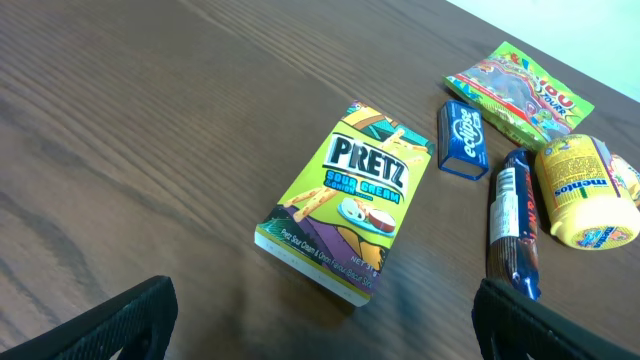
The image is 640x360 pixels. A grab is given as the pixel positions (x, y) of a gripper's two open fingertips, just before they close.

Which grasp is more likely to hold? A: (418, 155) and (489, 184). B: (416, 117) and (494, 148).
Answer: B

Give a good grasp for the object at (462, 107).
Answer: [[418, 130], [493, 154]]

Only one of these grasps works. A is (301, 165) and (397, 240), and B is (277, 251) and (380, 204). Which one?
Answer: A

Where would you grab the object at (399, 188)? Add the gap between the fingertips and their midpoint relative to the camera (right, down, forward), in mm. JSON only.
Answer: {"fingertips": [[303, 162], [406, 223]], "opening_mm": 90, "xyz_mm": [24, 9, 246]}

